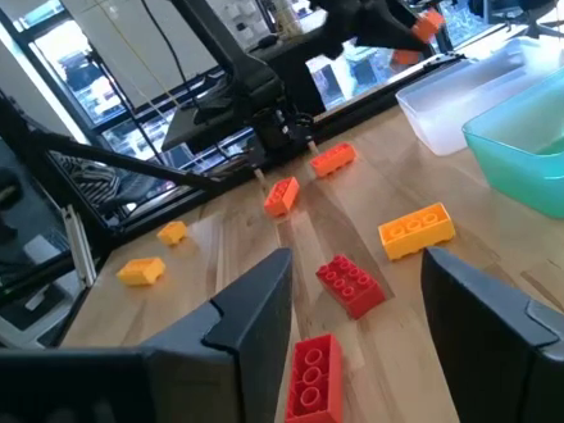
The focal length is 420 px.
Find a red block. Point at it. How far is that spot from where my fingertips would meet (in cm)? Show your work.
Where the fingertips would meet: at (363, 265), depth ~ 10.9 cm
Red block: at (350, 283), depth ~ 35.3 cm
Forward = object depth - fingertip depth = 35.3 - 10.9 = 24.4 cm
Right of the fingertips ~ 1.2 cm
Down from the fingertips ~ 5.8 cm
Straight-line distance = sqrt(forward**2 + right**2 + down**2) = sqrt(24.4**2 + 1.2**2 + 5.8**2) = 25.1 cm
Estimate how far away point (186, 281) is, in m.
0.53
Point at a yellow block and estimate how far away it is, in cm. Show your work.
Position in the image: (415, 231)
Opposite edges: (384, 244), (450, 218)
Span in pixels = sqrt((450 - 384)**2 + (244 - 218)**2) = 71 px
Actual span ~ 6.3 cm
Depth = focal length * actual span / span in pixels = 420 * 6.3 / 71 = 37.3 cm
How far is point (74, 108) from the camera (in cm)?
333.0
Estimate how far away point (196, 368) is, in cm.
4.5
